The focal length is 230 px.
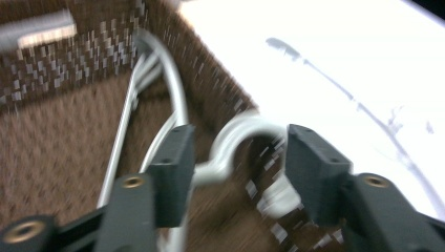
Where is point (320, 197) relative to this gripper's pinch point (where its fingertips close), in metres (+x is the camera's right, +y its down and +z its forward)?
(0.022, 0.015, -0.040)

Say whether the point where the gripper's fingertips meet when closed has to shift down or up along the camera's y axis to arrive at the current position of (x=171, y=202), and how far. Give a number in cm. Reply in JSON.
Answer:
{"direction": "down", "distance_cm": 1.8}

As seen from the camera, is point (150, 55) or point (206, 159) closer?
point (206, 159)

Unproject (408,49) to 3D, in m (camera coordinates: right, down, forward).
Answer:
(0.371, -0.154, 0.450)

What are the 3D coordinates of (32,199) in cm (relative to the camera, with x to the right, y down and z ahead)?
(-18.2, 6.9, 21.5)

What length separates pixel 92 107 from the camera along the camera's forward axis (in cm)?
27.9

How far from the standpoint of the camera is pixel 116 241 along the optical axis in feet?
0.158

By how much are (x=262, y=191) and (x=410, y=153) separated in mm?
238

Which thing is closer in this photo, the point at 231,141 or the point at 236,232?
the point at 231,141

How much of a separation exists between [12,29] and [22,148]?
0.121 meters

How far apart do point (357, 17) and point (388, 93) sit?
0.225 m

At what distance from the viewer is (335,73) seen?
15.04 inches

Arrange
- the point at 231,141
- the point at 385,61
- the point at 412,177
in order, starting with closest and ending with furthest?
the point at 231,141, the point at 412,177, the point at 385,61

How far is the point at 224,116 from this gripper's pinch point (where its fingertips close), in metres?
0.113

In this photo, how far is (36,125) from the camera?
25.7cm

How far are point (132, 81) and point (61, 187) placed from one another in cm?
14.5

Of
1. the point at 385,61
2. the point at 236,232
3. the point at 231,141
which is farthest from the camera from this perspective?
the point at 385,61

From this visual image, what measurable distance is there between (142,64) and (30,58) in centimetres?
11.7

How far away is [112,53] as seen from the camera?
0.978 feet

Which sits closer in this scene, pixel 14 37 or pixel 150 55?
pixel 14 37

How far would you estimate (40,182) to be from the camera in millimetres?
225

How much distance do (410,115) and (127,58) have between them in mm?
433

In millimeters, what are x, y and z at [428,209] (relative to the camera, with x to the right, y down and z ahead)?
(243, 99, 268)

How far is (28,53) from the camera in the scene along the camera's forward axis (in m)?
0.243

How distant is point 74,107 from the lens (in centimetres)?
27.6

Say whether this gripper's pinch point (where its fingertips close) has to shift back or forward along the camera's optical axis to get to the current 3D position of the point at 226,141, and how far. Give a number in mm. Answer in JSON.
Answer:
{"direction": "forward", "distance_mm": 51}

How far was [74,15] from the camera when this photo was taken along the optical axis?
24.3 cm
